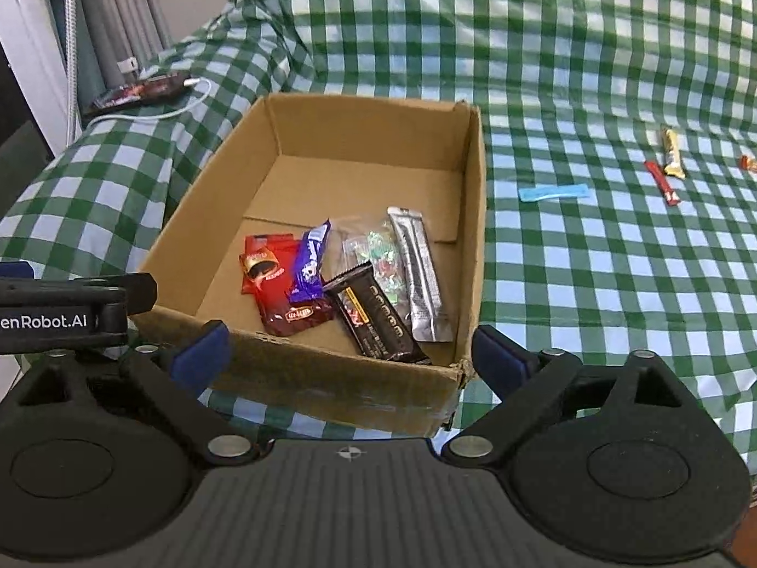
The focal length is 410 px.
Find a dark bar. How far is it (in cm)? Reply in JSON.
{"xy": [377, 313], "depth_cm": 37.7}
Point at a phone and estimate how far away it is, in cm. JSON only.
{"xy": [141, 91], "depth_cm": 50.8}
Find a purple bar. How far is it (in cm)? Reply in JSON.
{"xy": [311, 266], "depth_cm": 40.8}
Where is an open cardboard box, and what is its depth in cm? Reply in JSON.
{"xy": [475, 214], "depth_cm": 37.3}
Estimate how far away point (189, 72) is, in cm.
57.0
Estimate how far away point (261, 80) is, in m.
0.65
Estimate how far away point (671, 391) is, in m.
0.06
